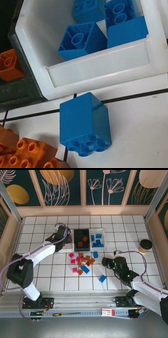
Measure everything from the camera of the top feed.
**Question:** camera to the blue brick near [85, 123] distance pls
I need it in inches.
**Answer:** 7.9

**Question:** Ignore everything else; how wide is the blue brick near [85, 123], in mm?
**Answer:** 42

